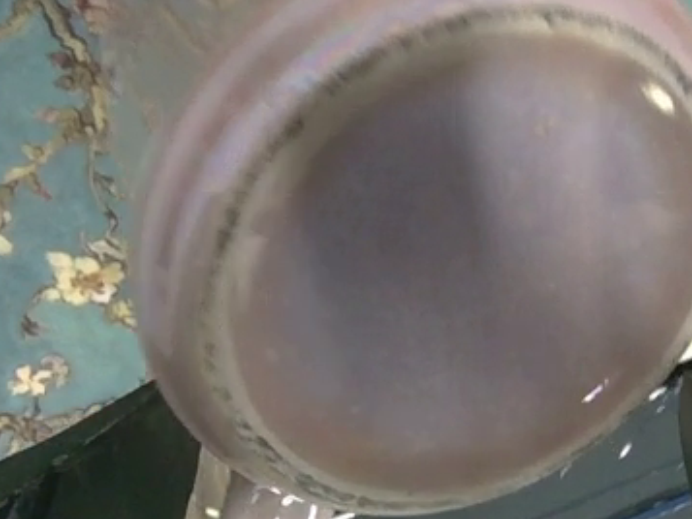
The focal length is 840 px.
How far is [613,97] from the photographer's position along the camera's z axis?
0.312 feet

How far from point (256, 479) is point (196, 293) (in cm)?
3.1

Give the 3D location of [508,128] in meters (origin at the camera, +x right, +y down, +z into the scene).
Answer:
(0.018, -0.015, 0.094)

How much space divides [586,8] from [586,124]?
0.043 feet

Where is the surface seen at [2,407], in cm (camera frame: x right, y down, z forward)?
(-8.9, 3.9, 22.9)

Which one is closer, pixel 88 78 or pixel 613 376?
pixel 613 376

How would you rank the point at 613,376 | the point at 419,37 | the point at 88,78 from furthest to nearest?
the point at 88,78 → the point at 613,376 → the point at 419,37

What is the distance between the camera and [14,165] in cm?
20.0

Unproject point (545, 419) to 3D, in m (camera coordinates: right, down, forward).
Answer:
(0.028, 0.023, 0.115)

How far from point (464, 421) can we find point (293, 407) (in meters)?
0.024

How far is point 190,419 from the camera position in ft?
0.347

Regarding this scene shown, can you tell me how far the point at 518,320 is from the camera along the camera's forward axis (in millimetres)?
106

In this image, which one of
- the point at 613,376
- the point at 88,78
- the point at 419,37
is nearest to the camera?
the point at 419,37

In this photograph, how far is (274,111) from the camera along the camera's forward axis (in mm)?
88

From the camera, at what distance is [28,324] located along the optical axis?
22.0 centimetres

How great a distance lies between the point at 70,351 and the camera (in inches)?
8.92

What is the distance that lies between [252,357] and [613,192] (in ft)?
0.157

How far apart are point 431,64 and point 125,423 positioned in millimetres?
63

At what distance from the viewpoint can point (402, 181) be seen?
93 millimetres

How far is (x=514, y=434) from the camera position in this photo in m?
0.115

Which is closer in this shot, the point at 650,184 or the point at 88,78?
the point at 650,184

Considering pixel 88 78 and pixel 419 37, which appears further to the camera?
pixel 88 78
